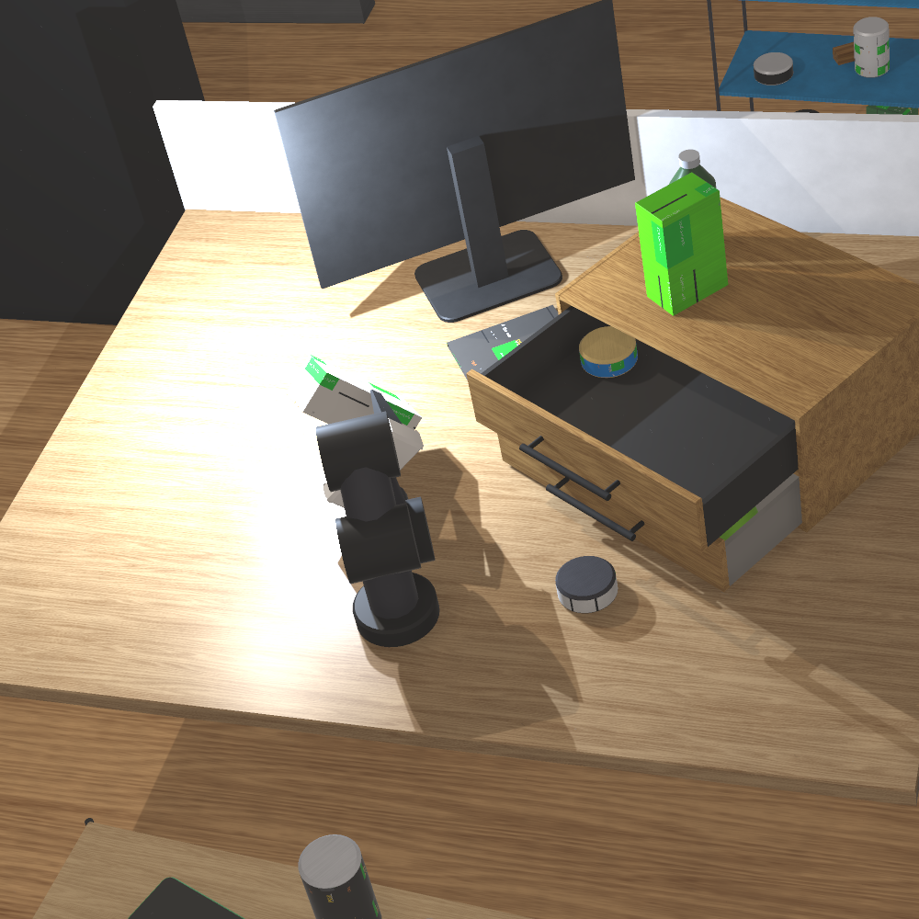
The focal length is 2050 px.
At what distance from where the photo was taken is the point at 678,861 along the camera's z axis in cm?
361.9

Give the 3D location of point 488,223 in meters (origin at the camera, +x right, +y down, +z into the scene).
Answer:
(0.047, -0.384, 3.342)

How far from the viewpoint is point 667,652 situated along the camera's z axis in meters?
2.781

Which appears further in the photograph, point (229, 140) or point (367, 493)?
point (229, 140)

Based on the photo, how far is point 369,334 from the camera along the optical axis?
133.40 inches

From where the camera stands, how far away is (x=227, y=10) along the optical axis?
19.642 feet

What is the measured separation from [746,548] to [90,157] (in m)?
2.355

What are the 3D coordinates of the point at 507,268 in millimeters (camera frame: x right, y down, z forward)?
(81, -320, 3442)

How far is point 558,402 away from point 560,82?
56.8 centimetres

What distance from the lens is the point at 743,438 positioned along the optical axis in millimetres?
2893

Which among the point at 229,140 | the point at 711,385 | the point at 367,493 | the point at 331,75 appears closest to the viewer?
the point at 367,493

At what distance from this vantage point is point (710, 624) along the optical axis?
2.805m

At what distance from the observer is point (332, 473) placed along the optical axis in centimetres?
278.9

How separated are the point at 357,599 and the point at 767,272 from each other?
30.03 inches

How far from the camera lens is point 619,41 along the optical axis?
5.600 metres

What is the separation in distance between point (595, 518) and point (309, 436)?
0.546 m

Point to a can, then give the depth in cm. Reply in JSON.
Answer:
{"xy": [607, 352], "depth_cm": 302.4}

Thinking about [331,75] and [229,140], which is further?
[331,75]
